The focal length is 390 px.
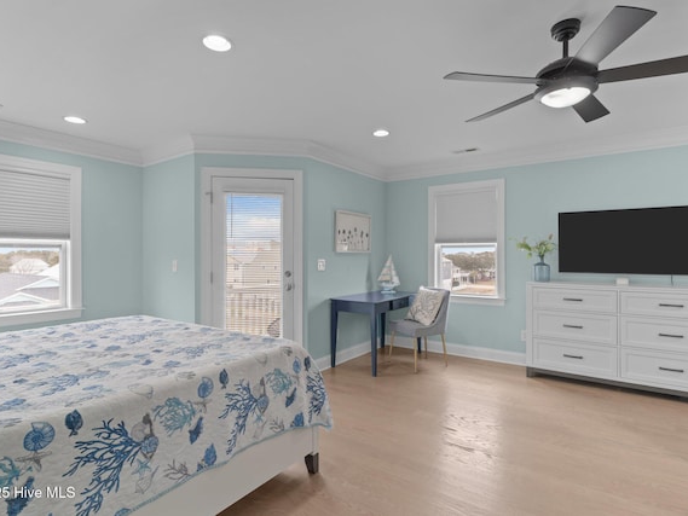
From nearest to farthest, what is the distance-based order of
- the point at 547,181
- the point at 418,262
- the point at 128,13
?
the point at 128,13 → the point at 547,181 → the point at 418,262

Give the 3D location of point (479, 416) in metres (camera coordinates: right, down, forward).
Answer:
(1.05, 1.23, 2.98)

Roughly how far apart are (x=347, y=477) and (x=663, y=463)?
1.89 m

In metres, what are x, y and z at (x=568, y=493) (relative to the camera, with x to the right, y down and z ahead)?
(1.18, 1.24, 2.01)

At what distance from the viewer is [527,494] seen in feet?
6.59

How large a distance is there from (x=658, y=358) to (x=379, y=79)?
3305mm

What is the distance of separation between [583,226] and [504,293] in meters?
1.07

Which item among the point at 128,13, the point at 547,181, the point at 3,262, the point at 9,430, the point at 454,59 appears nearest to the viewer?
the point at 9,430

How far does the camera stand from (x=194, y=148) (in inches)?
152

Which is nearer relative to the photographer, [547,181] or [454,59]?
[454,59]

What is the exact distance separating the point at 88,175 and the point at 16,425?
3.53 meters

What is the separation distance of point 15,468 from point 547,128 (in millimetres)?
4120

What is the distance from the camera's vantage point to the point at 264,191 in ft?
13.0

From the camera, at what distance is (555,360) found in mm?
3780

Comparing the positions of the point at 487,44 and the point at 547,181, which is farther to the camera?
the point at 547,181

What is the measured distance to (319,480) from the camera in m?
2.17

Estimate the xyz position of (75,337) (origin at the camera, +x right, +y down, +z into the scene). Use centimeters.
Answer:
(-160, 48, 235)

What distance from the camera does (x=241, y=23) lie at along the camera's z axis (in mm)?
1982

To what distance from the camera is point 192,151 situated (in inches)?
153

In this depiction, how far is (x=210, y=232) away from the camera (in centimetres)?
390

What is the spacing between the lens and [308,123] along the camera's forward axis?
345cm

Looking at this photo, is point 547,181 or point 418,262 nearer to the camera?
point 547,181

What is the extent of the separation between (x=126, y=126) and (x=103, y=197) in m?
0.99
